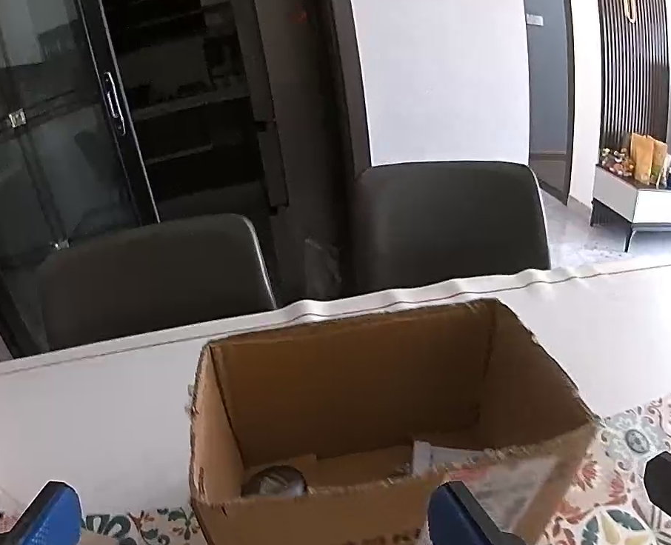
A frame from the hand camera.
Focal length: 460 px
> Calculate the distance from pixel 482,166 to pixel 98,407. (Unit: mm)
765
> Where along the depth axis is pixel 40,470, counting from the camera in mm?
388
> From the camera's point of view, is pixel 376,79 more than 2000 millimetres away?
No.
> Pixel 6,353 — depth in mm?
1499
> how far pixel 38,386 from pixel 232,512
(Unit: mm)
477
